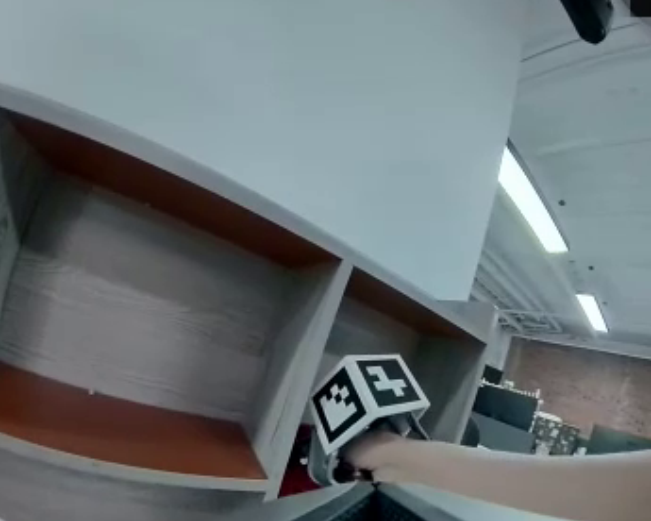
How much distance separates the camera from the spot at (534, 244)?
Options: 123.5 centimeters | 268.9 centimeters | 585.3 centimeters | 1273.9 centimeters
268.9 centimeters
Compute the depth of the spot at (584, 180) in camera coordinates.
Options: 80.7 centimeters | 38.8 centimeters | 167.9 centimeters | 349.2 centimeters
167.9 centimeters
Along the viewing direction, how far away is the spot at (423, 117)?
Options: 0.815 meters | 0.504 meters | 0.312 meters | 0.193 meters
0.504 meters
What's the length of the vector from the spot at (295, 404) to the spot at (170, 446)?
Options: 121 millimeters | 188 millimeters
121 millimeters
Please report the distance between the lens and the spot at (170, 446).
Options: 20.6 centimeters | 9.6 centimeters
20.6 centimeters
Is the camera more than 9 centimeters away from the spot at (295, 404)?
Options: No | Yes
Yes
